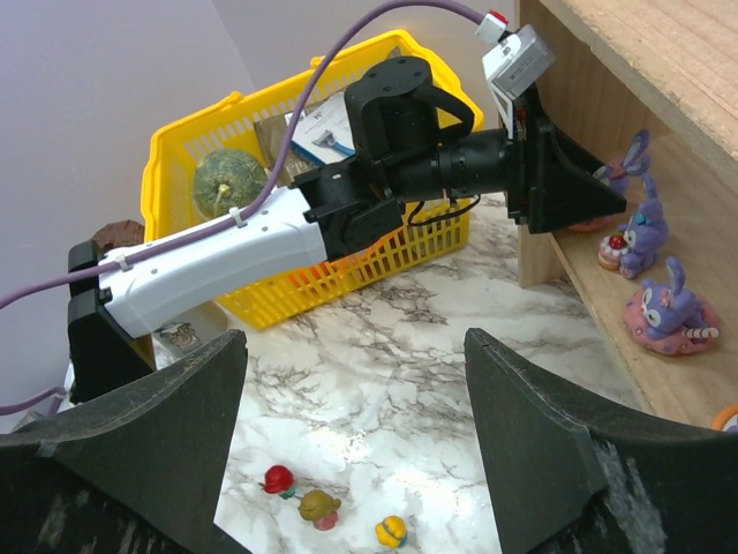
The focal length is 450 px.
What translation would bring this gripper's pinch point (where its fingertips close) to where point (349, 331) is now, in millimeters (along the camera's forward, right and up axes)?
(551, -28, -61)

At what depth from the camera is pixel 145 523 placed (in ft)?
0.273

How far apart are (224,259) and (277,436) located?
1.149 feet

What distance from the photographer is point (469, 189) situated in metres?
0.401

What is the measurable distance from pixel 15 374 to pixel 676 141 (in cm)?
97.8

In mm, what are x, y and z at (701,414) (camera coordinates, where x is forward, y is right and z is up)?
(317, 234, -96)

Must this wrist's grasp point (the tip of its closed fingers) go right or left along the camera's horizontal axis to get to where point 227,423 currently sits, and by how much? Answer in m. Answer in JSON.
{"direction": "left", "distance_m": 0.036}

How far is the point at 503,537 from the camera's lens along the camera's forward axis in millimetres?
107

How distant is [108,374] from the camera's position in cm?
37.5

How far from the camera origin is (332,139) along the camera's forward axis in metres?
0.664

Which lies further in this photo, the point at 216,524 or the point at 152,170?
the point at 152,170

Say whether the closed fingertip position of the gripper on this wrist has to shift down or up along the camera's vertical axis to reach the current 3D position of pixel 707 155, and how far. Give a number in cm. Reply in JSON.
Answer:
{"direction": "up", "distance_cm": 7.4}

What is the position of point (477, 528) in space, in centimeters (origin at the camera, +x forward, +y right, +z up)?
(49.9, 11.8, -27.6)

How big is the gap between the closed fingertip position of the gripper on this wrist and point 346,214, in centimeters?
24.5

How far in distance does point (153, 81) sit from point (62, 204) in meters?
0.267

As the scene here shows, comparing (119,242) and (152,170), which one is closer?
(119,242)

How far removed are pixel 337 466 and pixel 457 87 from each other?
0.517 meters

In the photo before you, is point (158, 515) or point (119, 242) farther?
point (119, 242)

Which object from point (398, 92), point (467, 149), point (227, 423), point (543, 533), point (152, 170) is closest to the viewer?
point (543, 533)

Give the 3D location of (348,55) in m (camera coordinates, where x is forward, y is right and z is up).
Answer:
(0.729, -0.038, 0.361)

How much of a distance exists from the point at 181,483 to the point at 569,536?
0.258 feet

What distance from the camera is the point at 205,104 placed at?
2.935 feet

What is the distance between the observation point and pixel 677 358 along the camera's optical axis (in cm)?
34.4

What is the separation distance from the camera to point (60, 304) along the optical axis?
751 millimetres

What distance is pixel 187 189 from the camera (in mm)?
740

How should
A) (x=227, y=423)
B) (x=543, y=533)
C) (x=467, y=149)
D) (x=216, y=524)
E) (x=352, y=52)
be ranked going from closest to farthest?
(x=543, y=533) → (x=227, y=423) → (x=467, y=149) → (x=216, y=524) → (x=352, y=52)

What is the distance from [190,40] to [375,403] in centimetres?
73.3
